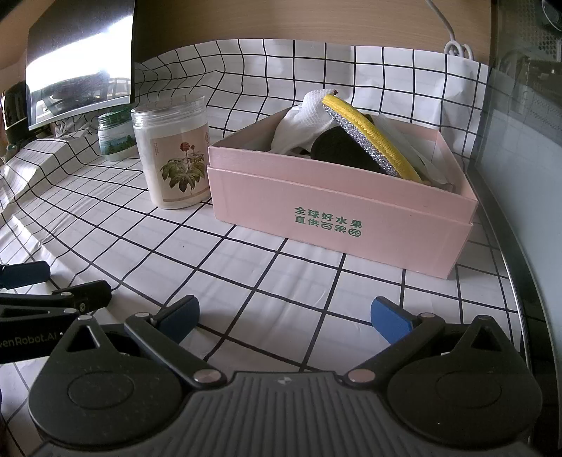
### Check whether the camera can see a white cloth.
yes

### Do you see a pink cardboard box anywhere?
yes

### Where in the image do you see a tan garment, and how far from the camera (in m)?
I can't find the tan garment in this picture.

